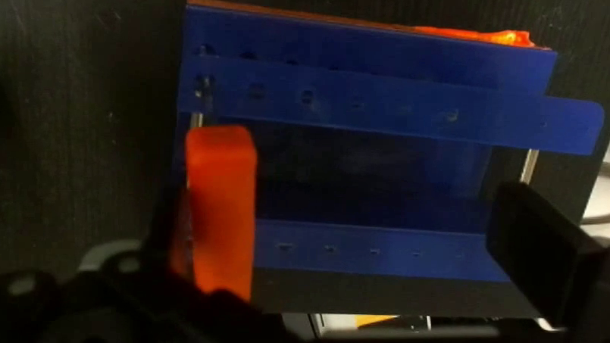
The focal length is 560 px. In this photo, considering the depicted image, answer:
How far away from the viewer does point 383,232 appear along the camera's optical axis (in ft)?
1.103

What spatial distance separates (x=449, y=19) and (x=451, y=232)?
130 mm

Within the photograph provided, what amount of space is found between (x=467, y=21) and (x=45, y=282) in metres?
0.311

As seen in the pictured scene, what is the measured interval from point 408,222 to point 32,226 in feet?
0.793

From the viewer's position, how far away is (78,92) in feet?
1.077

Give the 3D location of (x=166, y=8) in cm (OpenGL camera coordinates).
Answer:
(-8.2, 9.6, -32.2)

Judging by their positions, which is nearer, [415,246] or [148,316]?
[148,316]

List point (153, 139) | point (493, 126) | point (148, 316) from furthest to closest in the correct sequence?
point (153, 139) > point (493, 126) > point (148, 316)

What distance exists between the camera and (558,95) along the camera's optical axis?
375 millimetres

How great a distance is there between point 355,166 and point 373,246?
57 mm

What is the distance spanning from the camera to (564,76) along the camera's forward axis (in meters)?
0.371

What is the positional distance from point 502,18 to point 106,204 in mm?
274

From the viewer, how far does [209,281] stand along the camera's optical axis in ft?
0.581

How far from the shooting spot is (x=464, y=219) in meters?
0.365

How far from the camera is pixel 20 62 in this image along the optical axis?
1.040ft

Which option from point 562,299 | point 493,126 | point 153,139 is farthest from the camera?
point 153,139

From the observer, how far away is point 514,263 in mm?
154

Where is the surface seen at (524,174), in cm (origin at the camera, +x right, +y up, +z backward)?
(14.2, -0.2, -37.8)

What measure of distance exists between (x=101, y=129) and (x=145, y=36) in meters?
0.064

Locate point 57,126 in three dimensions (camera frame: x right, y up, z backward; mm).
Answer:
(-153, 28, -332)

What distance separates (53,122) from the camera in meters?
0.331

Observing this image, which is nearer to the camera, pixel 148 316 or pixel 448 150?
pixel 148 316

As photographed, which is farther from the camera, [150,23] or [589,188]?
[589,188]
